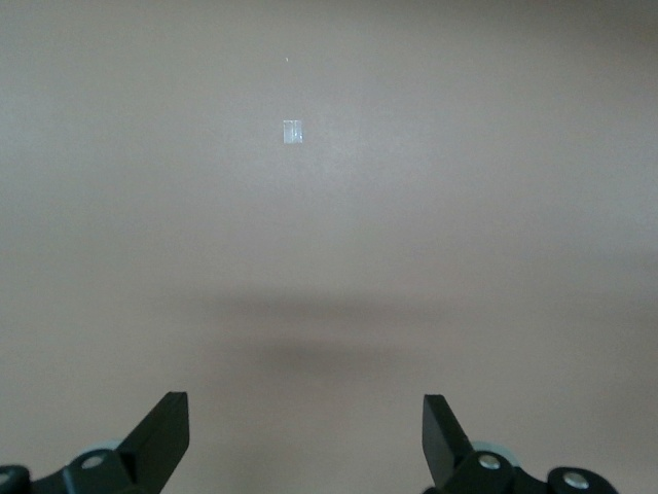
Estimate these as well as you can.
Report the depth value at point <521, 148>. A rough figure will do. 53 centimetres
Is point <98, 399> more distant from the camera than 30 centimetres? yes
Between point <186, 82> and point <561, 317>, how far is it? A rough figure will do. 61 centimetres
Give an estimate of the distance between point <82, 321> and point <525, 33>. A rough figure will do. 72 centimetres
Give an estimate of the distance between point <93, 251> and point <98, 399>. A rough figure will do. 22 centimetres
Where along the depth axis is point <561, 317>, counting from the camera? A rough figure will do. 57 centimetres
